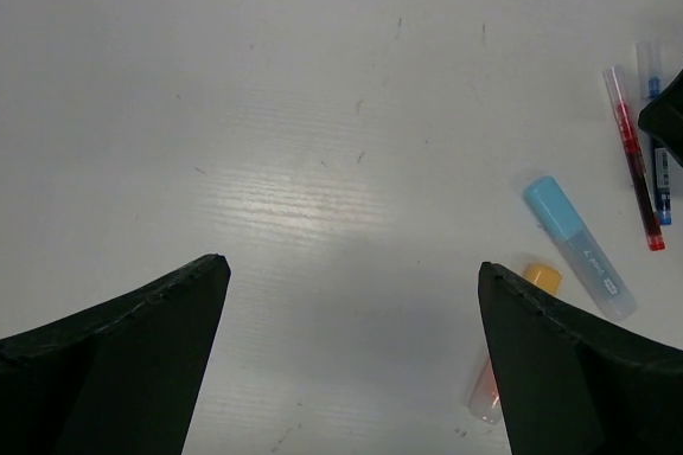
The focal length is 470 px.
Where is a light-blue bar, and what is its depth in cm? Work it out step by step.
Pixel: (579, 247)
Opposite edges: (534, 181), (626, 316)
Apparent size = sqrt((626 - 534)^2 + (316 - 181)^2) = 163 px
Physical size ≈ 12.1 cm
Depth = focal length * physical size / apparent size = 470 * 12.1 / 163 = 34.9 cm
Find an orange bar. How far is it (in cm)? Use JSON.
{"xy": [541, 275], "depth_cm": 32.8}
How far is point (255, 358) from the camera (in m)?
0.332
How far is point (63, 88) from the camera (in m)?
0.337
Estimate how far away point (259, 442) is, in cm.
32.9
